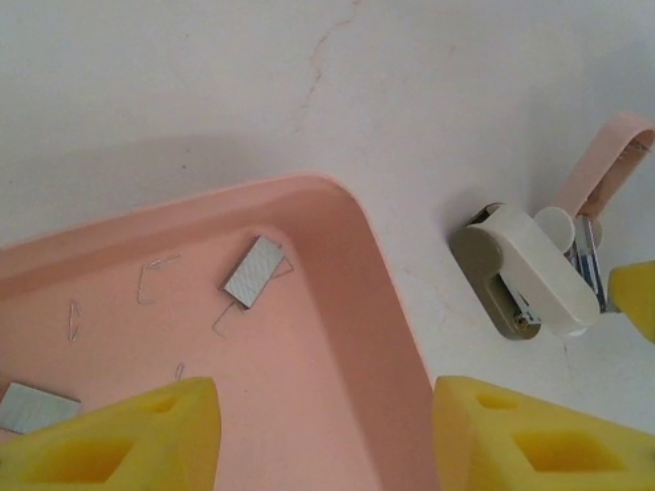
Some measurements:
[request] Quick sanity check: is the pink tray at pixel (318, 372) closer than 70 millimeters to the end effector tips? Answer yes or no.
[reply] No.
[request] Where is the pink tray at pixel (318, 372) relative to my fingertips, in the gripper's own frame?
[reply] Left 2 millimeters, down 70 millimeters and forward 83 millimeters.
